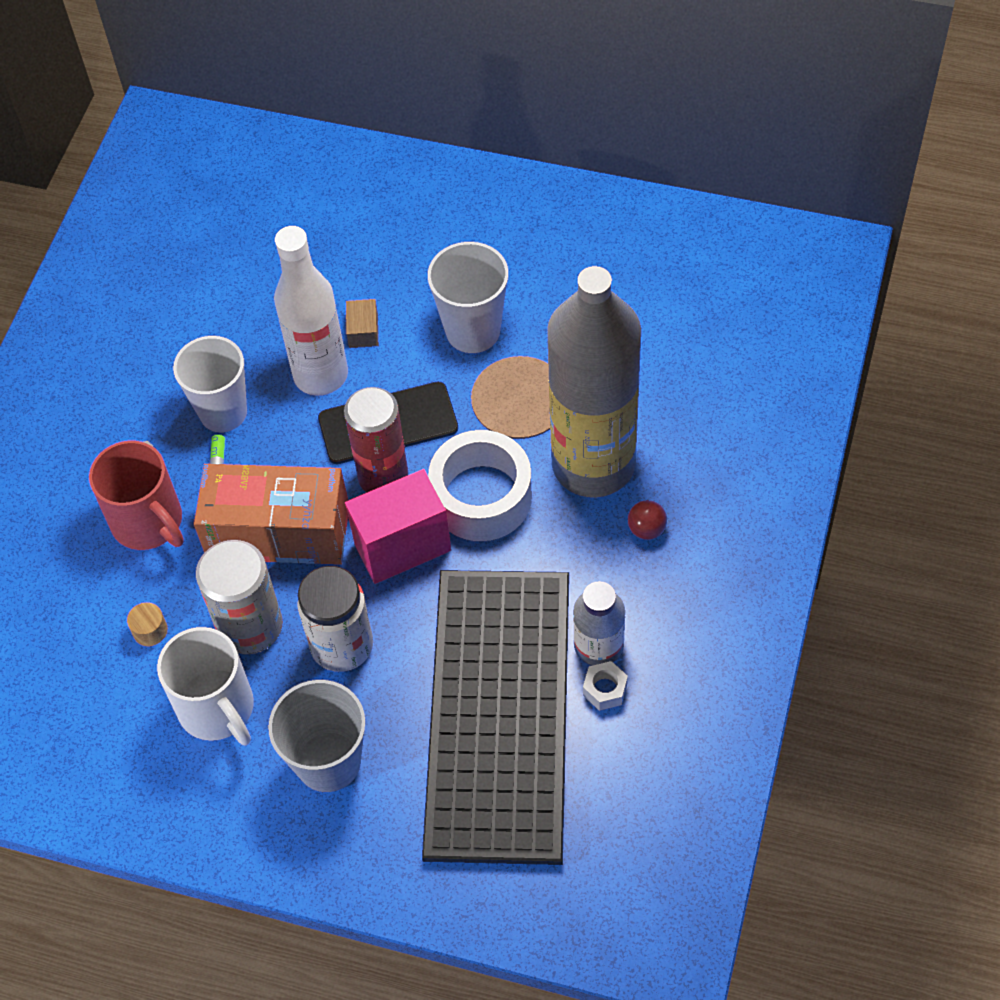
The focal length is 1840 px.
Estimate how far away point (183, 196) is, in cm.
212.2
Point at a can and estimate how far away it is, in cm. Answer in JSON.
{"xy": [240, 595], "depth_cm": 171.9}
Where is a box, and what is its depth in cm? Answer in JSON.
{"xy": [275, 511], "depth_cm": 181.7}
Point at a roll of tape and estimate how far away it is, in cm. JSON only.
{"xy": [477, 455], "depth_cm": 190.3}
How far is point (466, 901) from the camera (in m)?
1.686
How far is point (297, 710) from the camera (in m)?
1.726
